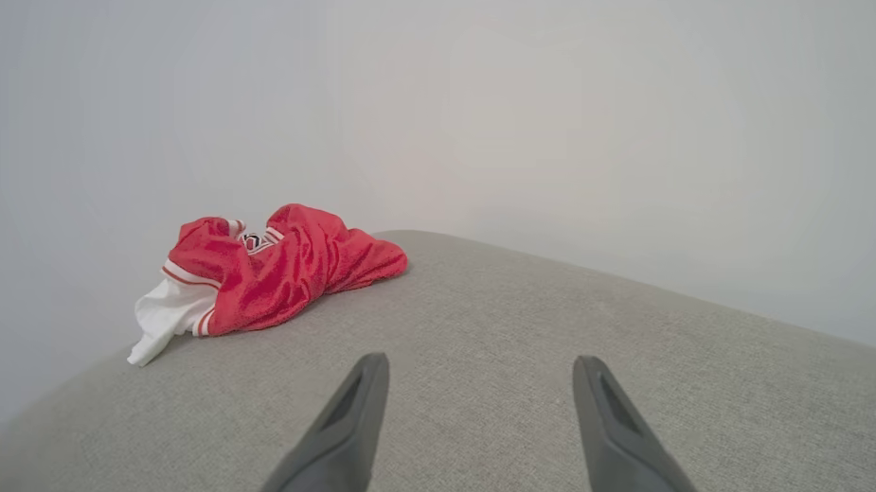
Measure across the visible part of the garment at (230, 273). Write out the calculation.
Actual size ≈ 22.2 cm
Opposite edges: (137, 302), (366, 233)
Size in the image = sqrt((366 - 137)^2 + (302 - 233)^2) = 239 px
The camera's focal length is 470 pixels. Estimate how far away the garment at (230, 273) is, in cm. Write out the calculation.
Distance from the camera = focal length * actual size / size in the image = 470 * 22.2 / 239 = 43.7 cm
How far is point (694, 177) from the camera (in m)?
0.50
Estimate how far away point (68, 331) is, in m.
0.75
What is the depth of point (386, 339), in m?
0.38
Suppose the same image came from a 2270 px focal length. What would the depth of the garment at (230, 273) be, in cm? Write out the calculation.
Distance from the camera = focal length * actual size / size in the image = 2270 * 22.2 / 239 = 210.9 cm
